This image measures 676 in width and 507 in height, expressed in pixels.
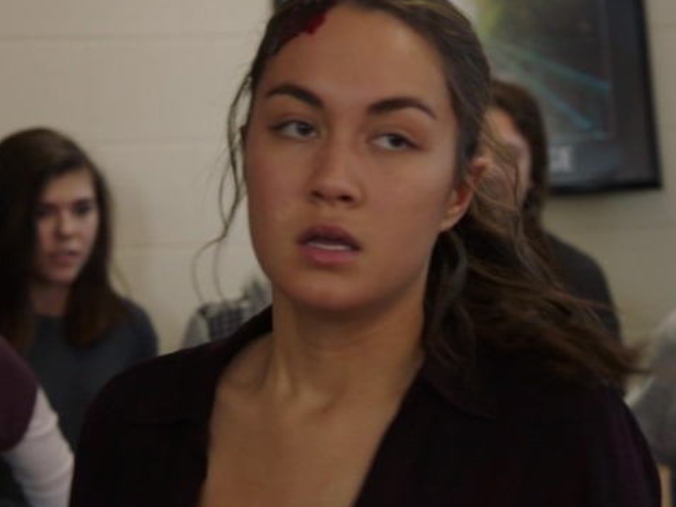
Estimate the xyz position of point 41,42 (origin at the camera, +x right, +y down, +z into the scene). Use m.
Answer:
(-0.64, -0.46, 3.35)

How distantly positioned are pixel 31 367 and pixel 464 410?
6.55ft

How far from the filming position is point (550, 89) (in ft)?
11.8

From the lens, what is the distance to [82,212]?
3.18 m

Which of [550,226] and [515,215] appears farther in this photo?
[550,226]

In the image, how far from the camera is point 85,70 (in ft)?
11.0

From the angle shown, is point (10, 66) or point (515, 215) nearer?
point (515, 215)

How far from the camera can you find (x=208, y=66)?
3.42m

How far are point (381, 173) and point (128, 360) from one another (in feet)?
6.67

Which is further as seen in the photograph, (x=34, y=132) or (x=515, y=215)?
(x=34, y=132)

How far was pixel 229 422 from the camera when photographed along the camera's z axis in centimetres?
138

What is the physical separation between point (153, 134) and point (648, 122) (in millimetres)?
1134

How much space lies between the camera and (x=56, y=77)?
3.36m

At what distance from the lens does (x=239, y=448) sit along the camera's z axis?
1.35 m

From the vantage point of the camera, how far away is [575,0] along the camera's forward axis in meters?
3.62

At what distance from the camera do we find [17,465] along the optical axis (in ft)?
8.94

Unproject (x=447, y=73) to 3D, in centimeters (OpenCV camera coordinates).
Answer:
(9, -15, 129)

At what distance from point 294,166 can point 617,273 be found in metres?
2.51

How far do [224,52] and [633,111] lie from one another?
3.13 ft

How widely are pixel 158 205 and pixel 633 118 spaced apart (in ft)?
3.63

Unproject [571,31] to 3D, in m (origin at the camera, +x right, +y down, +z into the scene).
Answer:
(0.54, -0.51, 3.62)
